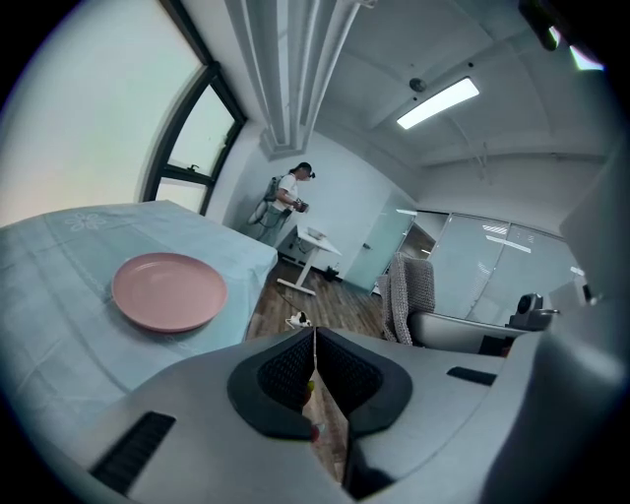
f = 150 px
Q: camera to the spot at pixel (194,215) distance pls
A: 714 mm.
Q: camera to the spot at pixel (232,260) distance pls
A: 515 mm.
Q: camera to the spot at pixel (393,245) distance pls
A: 3060 mm.
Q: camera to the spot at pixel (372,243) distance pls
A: 2982 mm.
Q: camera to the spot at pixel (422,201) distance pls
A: 2740 mm.
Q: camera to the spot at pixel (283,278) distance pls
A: 2178 mm.
